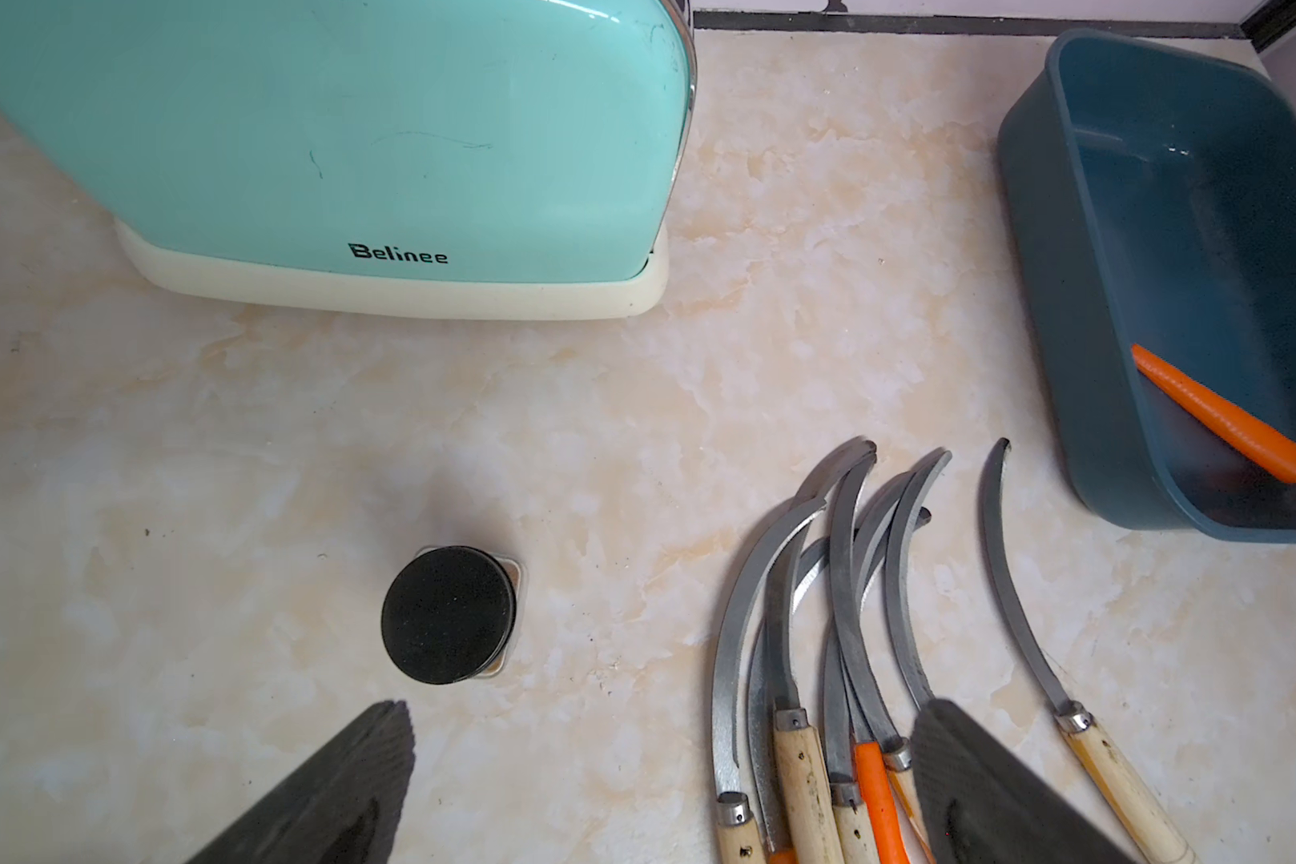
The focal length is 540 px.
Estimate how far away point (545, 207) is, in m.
0.233
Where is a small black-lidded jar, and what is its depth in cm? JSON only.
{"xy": [450, 616], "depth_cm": 17.9}
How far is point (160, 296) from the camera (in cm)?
28.1
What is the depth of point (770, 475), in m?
0.332
